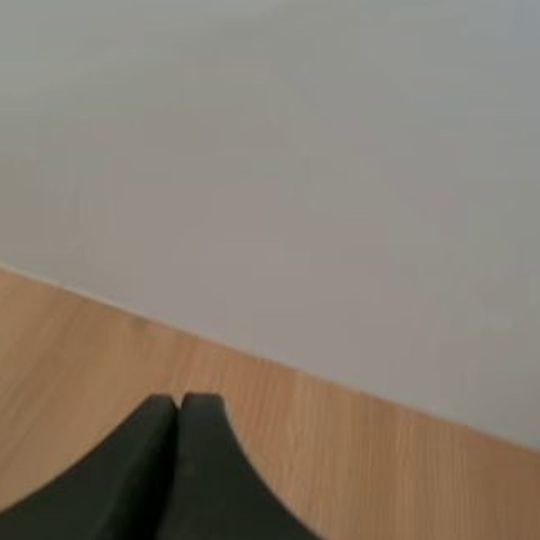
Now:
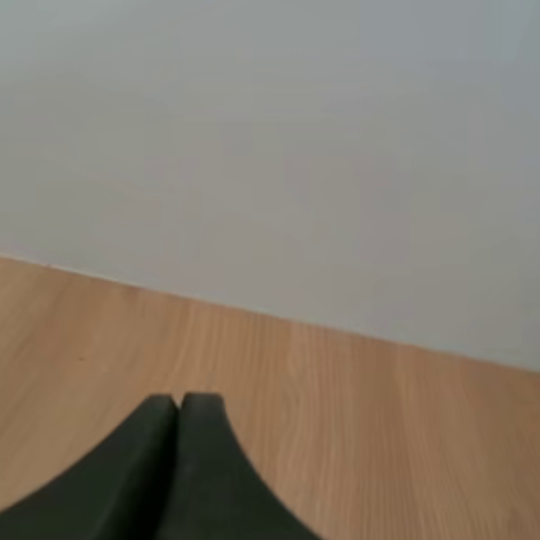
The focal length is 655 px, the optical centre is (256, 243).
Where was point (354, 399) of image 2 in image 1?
[347, 471]
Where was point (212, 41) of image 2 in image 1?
[245, 96]
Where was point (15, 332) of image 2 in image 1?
[20, 366]
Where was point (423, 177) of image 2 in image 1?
[448, 256]
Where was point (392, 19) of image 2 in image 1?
[437, 98]
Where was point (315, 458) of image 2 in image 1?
hidden
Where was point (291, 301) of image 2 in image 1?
[299, 352]
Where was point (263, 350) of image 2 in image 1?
[264, 405]
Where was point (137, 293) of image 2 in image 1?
[146, 326]
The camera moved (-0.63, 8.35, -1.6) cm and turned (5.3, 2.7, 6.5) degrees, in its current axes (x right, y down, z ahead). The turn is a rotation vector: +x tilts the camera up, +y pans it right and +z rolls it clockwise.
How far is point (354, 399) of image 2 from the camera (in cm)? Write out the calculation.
Same point in image 1: (347, 471)
Lens distortion: small
Corrected for the turn = (347, 471) rotated by (-5.3, -2.7, -6.5) degrees = (348, 529)
Disparity in y = 529 − 399 = 130 px
Pixels from centre = 529 − 243 = 286 px
Depth = (focal length × move down − pixels from centre × move ahead) / disparity = (655 × 8.35 − 286 × (-1.6)) / 130 = (5469.25 − (-457.6)) / 130 = 5926.85 / 130 = 45.6 cm
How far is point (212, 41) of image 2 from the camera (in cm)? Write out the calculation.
Same point in image 1: (245, 96)
Lens distortion: small
Corrected for the turn = (245, 96) rotated by (-5.3, -2.7, -6.5) degrees = (202, 162)
Disparity in y = 162 − 41 = 121 px
Pixels from centre = 162 − 243 = -81 px
Depth = (focal length × move down − pixels from centre × move ahead) / disparity = (655 × 8.35 − (-81) × (-1.6)) / 121 = (5469.25 − 129.6) / 121 = 5339.65 / 121 = 44.1 cm
